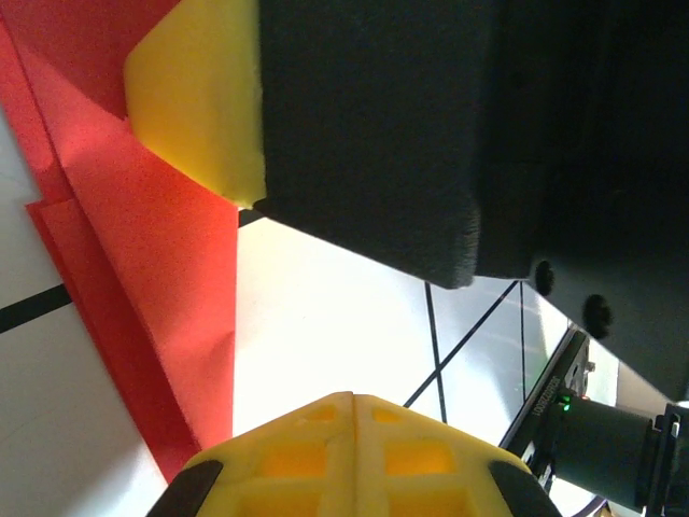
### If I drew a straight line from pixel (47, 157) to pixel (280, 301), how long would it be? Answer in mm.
Roughly 63 millimeters

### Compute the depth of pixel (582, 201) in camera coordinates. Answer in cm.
Roughly 6 centimeters

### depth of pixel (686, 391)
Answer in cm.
Roughly 5 centimeters

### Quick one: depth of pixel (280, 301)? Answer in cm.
Roughly 12 centimeters

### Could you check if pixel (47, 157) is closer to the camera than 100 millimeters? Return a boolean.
True

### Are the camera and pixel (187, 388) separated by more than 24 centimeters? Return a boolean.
False

